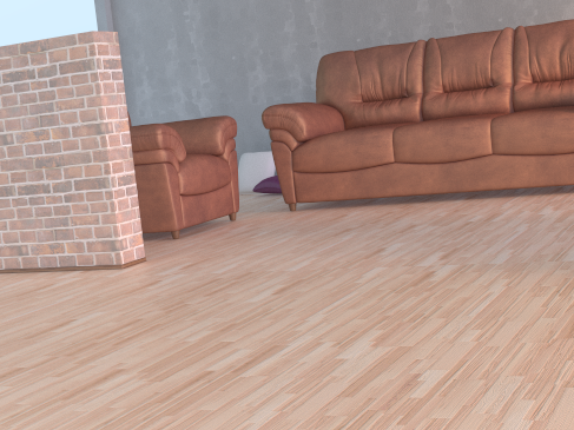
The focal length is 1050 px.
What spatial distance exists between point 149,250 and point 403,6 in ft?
11.1

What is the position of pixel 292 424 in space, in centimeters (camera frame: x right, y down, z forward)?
(1, 42, 210)

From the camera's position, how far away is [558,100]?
20.4 feet

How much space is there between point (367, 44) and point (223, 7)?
124 cm

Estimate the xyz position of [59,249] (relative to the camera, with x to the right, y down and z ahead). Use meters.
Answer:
(-1.05, 0.16, 4.76)

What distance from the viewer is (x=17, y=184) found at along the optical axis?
15.8 ft

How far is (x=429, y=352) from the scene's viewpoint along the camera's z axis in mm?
2568

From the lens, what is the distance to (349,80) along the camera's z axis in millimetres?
6851

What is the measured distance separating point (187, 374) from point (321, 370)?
342 millimetres

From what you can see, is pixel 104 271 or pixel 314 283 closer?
pixel 314 283

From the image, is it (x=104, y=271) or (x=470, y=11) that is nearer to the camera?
(x=104, y=271)

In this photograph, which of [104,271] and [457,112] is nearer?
[104,271]

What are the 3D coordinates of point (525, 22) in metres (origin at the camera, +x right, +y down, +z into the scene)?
(1.64, -1.33, 7.38)

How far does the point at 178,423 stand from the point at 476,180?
13.0ft

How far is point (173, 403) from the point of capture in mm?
2337

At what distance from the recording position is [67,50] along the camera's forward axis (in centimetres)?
459

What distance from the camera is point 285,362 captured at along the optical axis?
2.62 metres

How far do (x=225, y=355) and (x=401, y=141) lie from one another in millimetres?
3454

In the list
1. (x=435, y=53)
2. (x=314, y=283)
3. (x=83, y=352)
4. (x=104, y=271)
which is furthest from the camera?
(x=435, y=53)

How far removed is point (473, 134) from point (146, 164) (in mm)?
1809

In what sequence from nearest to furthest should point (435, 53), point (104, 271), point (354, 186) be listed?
point (104, 271), point (354, 186), point (435, 53)

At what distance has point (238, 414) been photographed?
2.21 metres

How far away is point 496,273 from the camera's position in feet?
11.6
